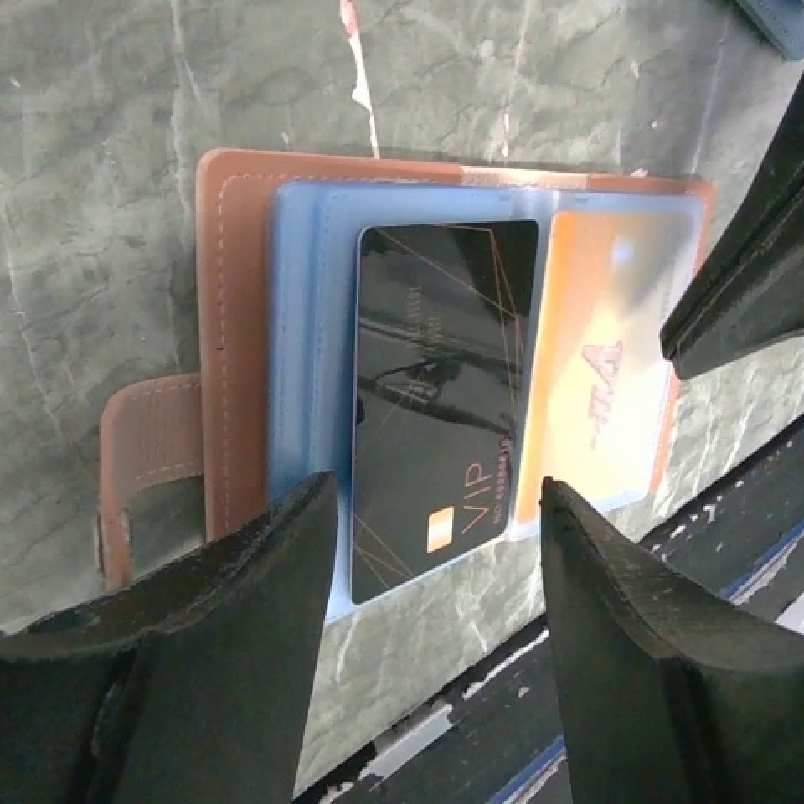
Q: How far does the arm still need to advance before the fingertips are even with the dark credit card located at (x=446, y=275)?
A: ~3.9 cm
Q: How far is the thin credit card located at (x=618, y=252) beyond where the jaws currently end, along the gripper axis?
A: ~7.1 cm
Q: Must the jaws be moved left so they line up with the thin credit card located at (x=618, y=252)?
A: no
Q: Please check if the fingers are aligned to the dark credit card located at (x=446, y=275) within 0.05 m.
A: yes
